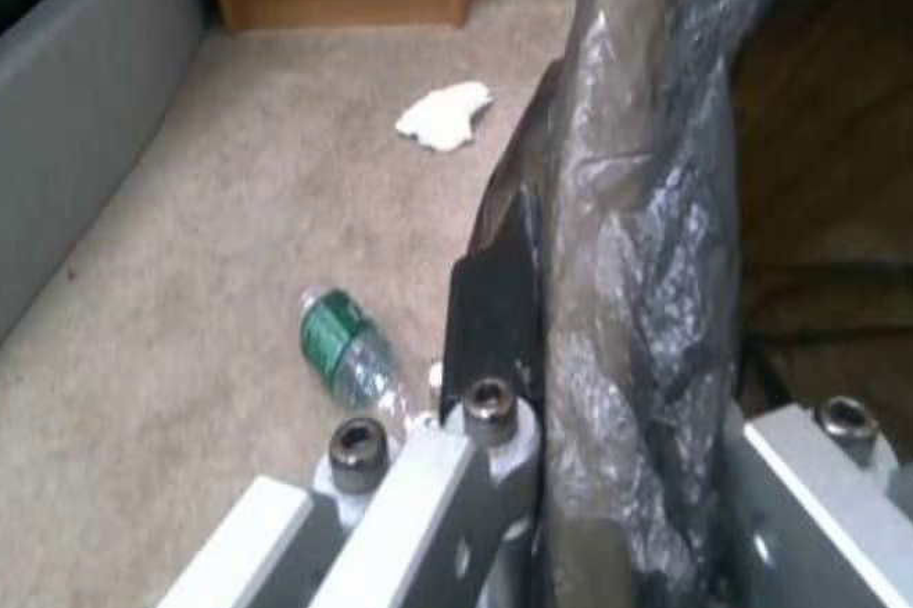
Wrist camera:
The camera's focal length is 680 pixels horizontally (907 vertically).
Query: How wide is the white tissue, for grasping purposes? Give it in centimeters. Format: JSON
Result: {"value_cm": 11.4}
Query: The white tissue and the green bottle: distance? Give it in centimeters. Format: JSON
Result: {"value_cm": 35.3}
